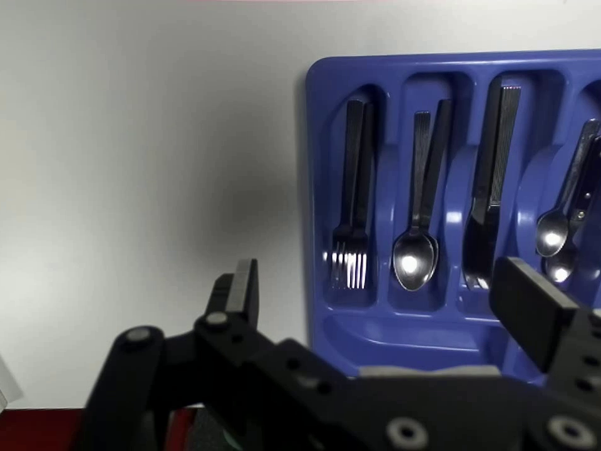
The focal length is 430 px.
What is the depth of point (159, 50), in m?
0.417
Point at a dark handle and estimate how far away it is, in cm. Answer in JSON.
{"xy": [442, 126], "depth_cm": 40.0}
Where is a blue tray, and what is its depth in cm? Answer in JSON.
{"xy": [426, 329], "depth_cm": 49.2}
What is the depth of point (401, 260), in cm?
45.1
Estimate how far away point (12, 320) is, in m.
0.610
